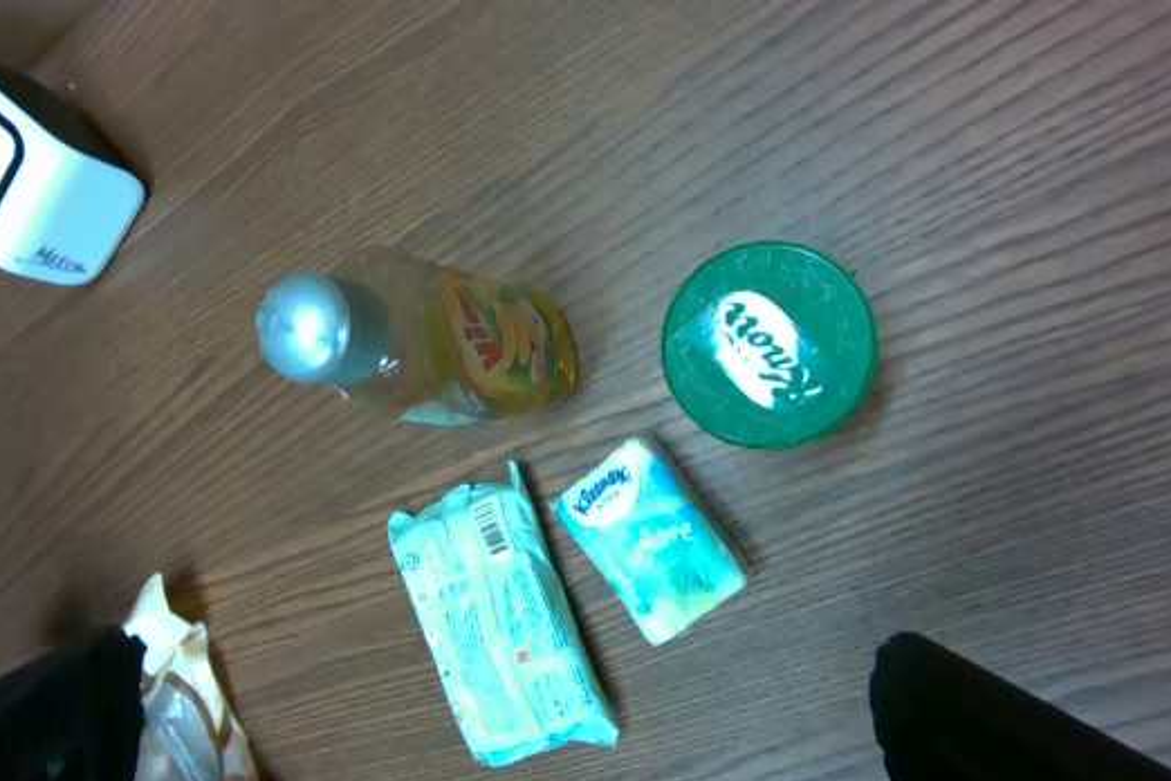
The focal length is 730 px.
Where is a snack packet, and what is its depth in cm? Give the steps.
Pixel: (469, 548)
Edge pixels: (449, 493), (545, 749)
Size in the image = sqrt((545 - 449)^2 + (749 - 493)^2) = 273 px
True size ≈ 12.4 cm
Depth = focal length * true size / size in the image = 730 * 12.4 / 273 = 33.2 cm
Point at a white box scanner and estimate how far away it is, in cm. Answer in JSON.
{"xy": [1, 158], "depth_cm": 40.3}
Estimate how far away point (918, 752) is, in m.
0.084
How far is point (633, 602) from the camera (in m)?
0.302
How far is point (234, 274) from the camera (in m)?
0.424
